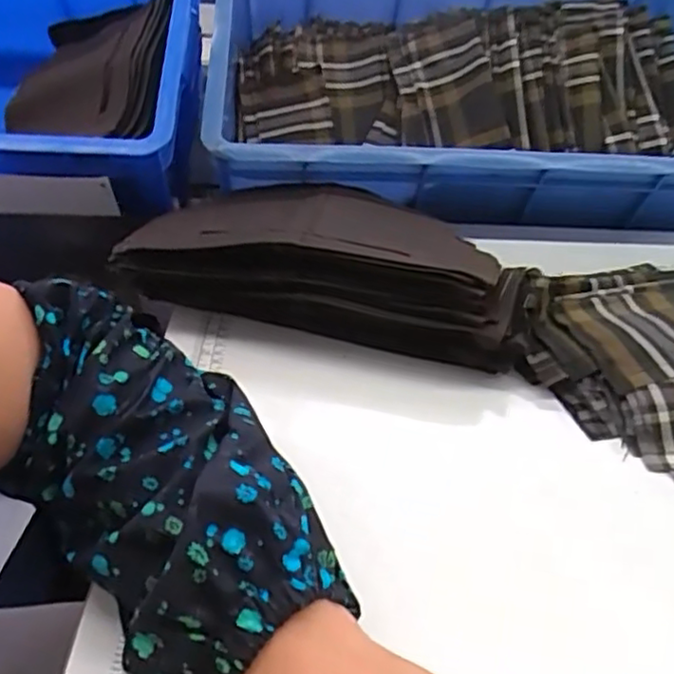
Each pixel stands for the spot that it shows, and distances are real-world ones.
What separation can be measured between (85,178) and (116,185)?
0.087ft

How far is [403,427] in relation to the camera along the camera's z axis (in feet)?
1.478

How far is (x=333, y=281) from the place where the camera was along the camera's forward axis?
17.92 inches

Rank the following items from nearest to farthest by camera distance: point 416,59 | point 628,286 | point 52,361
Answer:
point 52,361 → point 628,286 → point 416,59

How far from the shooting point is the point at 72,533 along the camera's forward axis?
330 millimetres

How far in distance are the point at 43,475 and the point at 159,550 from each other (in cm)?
8.5

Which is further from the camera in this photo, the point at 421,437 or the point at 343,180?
the point at 343,180

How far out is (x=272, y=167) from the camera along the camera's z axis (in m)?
0.589

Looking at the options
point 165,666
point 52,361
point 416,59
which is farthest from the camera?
point 416,59

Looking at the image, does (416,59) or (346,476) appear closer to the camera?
(346,476)

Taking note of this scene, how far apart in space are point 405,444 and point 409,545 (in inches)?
3.13

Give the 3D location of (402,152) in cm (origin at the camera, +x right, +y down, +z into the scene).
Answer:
(5.8, -16.6, 59.6)

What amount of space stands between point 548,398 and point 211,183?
509mm

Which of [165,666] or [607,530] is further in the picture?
[607,530]

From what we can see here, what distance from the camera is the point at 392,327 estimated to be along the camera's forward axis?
452mm

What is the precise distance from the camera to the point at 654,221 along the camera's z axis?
2.227 feet

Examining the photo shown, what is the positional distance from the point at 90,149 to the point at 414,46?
34.1 centimetres

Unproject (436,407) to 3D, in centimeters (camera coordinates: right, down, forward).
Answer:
(6.8, 4.8, 44.9)

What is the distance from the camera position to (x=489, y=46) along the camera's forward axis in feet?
2.221

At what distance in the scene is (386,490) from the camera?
471 mm

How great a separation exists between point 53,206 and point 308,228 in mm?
246

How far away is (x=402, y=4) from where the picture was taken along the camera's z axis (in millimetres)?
845

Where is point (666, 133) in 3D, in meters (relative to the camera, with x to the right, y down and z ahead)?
(0.327, -0.202, 0.666)
